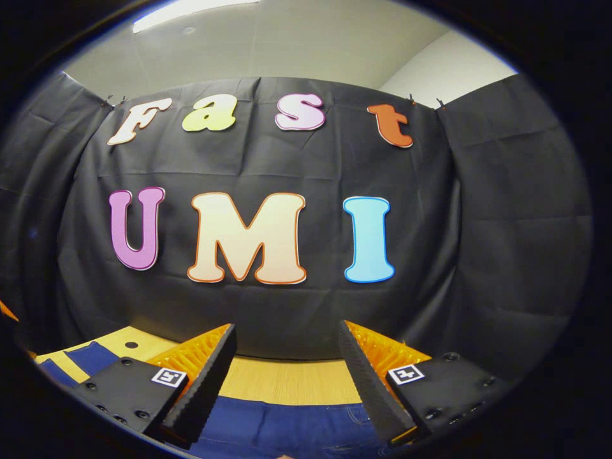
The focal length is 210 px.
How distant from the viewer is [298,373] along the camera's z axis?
48.4cm

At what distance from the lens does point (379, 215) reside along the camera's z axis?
0.65m

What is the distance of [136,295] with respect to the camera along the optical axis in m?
0.49

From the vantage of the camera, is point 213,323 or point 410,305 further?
point 410,305

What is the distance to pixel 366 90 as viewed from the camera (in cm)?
78.3

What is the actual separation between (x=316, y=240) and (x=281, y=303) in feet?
0.76

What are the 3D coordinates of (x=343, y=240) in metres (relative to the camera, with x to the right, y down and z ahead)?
(0.113, 0.038, 0.607)

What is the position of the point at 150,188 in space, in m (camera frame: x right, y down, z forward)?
(-0.508, -0.160, 0.513)

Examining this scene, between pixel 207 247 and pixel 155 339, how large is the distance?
1.484 ft

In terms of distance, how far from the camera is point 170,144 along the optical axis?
558 mm

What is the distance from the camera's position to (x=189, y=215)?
531 mm

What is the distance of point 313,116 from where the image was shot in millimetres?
688

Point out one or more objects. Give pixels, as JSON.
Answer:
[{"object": "waist", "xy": [289, 427]}]

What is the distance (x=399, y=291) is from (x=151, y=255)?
0.83 m

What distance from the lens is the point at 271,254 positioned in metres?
0.56

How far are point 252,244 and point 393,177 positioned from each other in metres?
0.57
